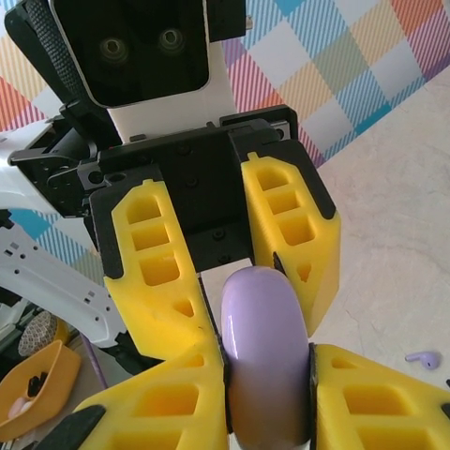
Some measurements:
from the camera's view, the case at (x=262, y=338) is, relative to the lavender earbud, on the left.
toward the case at (x=262, y=338), the camera-relative depth direction for the lavender earbud: closer
